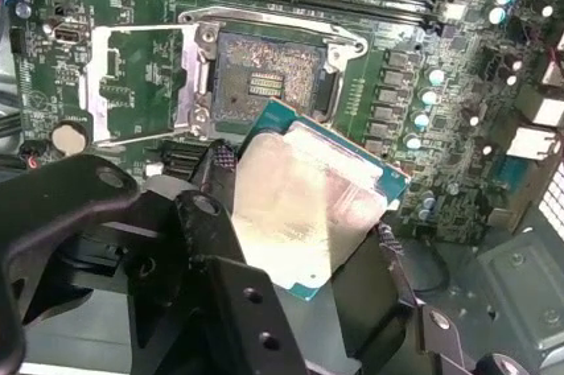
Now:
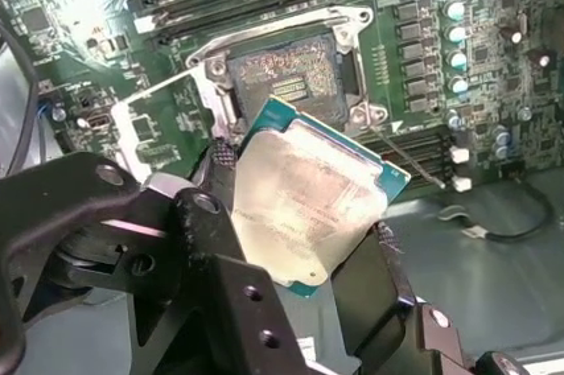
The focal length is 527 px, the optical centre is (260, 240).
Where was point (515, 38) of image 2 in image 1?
[472, 121]
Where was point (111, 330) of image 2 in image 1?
hidden
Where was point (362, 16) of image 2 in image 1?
[357, 46]
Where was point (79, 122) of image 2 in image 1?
[45, 28]
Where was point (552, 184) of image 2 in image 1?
[453, 256]
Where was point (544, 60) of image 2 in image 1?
[487, 149]
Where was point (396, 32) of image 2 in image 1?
[380, 73]
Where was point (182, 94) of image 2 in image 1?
[163, 45]
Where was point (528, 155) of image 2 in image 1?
[442, 224]
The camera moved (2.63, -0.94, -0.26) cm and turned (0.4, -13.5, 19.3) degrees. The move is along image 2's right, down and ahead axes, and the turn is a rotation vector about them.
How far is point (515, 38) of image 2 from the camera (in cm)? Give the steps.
Same point in image 1: (472, 121)
Lens distortion: small
Without the rotation = (472, 121) rotated by (-0.4, 13.5, -19.3) degrees = (571, 17)
Disparity in x = 571 − 515 = 56 px
Pixels from centre = 571 − 260 = 311 px
Depth = (focal length × move right − pixels from centre × move ahead) / disparity = (527 × 2.63 − 311 × (-0.26)) / 56 = (1386.01 − (-80.86)) / 56 = 1466.87 / 56 = 26.2 cm
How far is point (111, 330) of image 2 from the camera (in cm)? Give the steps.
Same point in image 1: hidden, so can't triangulate
Depth ≈ 31.4 cm
